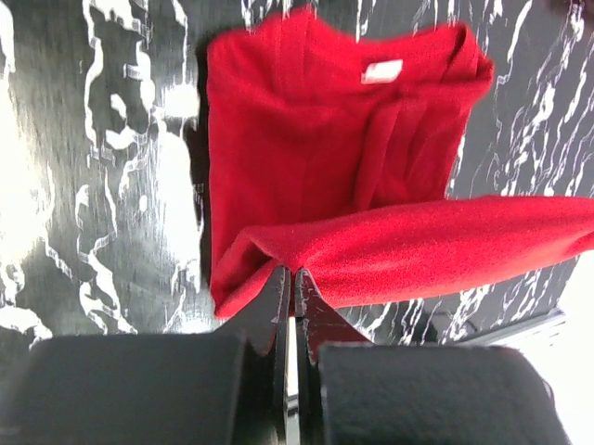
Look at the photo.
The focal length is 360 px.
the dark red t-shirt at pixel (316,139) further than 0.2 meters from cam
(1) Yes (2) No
1
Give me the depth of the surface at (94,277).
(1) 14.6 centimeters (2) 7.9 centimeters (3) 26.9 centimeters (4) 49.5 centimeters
3
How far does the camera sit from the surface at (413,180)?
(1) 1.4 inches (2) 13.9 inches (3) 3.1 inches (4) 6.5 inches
2
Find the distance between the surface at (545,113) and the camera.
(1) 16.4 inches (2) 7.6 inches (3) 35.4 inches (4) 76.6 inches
1
